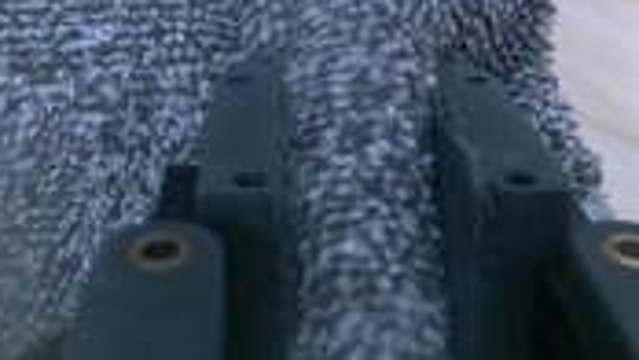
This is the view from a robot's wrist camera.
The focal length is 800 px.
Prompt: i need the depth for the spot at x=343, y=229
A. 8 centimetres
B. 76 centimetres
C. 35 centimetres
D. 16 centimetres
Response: A

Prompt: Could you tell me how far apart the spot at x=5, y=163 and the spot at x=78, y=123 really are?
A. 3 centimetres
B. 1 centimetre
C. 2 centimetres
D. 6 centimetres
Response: B

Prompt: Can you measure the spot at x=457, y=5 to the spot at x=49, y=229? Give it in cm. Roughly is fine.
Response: 5 centimetres

